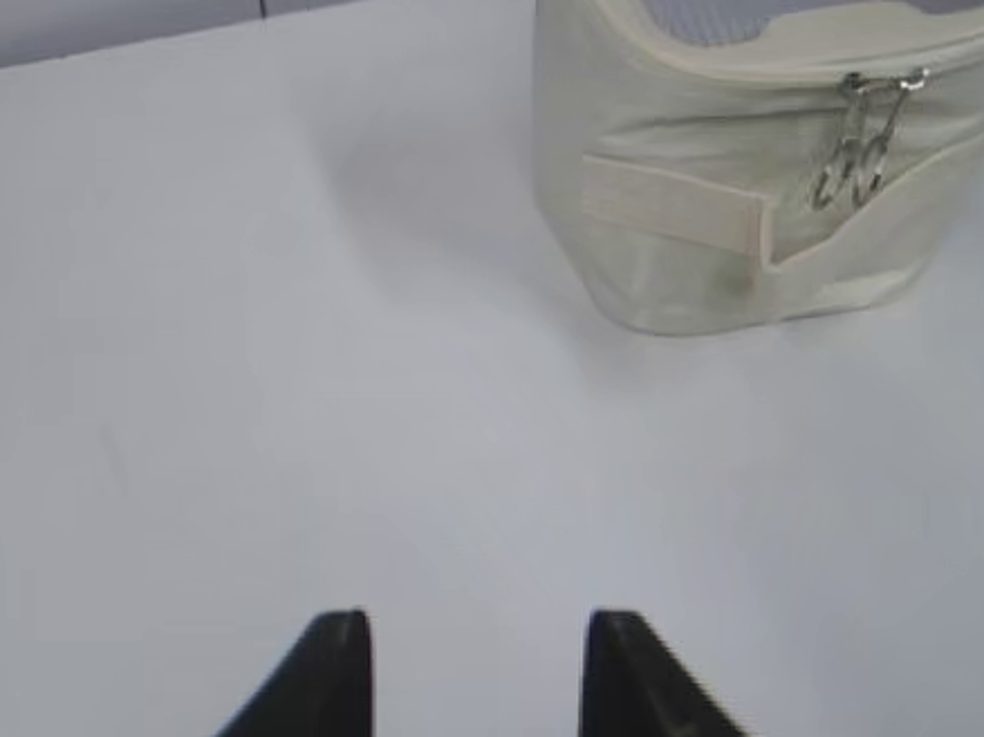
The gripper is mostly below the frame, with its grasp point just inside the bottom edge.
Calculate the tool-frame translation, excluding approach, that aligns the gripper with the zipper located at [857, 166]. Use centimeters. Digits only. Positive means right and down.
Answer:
[14.8, -0.4]
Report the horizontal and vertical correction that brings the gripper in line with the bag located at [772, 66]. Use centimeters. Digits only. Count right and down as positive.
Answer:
[10.4, -4.3]
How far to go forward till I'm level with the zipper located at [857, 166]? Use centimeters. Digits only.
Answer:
32.0
